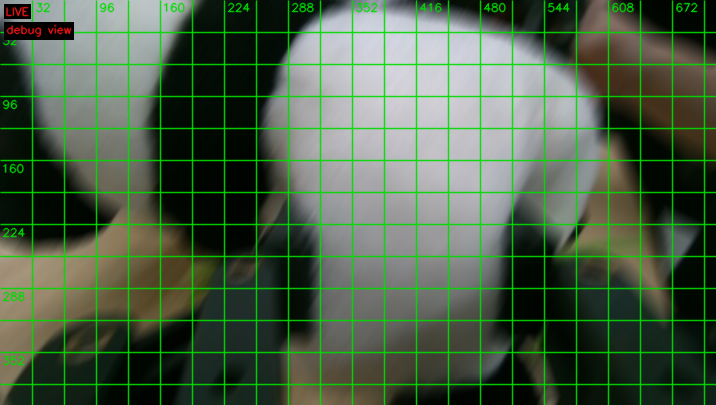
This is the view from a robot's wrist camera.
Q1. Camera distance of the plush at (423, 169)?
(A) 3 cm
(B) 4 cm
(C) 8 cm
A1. (C)

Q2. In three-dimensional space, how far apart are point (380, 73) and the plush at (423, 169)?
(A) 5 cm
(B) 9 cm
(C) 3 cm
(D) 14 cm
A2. (C)

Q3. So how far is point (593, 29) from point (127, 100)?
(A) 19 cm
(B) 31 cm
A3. (B)

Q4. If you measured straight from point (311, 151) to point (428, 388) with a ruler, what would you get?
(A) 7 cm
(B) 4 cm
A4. (A)

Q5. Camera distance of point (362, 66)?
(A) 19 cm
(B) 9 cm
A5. (B)

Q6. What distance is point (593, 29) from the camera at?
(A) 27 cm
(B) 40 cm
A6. (A)

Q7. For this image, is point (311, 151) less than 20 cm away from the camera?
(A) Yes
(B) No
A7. (A)

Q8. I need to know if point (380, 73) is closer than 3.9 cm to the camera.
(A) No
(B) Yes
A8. (A)

